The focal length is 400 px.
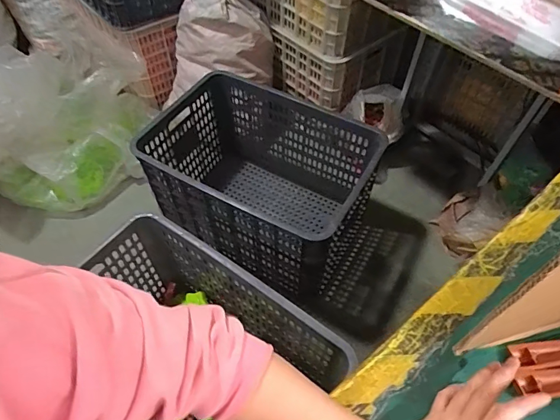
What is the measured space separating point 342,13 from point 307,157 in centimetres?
47.0

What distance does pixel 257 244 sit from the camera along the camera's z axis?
109.5 cm

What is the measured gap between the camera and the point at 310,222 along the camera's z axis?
1.414 meters

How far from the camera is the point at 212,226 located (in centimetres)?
116.3

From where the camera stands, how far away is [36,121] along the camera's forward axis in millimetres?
1199

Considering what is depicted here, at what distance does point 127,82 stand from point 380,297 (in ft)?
3.743

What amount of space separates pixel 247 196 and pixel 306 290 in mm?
406

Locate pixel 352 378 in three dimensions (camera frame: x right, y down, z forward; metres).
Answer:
(0.078, 0.182, 0.431)

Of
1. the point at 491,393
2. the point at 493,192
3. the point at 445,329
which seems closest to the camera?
the point at 491,393

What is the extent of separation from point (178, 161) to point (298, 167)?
0.422 meters

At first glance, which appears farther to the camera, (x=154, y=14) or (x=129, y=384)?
(x=154, y=14)

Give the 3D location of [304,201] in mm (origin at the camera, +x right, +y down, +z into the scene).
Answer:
(89, -31, 1444)

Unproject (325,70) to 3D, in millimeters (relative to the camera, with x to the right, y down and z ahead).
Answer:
(161, -496, 1420)

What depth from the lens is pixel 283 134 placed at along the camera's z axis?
1424mm

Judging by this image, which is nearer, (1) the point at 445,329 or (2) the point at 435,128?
(1) the point at 445,329

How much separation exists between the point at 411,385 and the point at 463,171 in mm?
1240

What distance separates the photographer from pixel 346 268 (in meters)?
1.295

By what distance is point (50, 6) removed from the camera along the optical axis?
1.231 m

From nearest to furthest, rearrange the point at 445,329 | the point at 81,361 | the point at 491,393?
the point at 81,361 → the point at 491,393 → the point at 445,329

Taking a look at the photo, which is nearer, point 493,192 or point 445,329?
point 445,329

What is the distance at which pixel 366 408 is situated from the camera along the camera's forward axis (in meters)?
0.413

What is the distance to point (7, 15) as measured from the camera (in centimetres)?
124.6

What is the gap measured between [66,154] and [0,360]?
1.238m
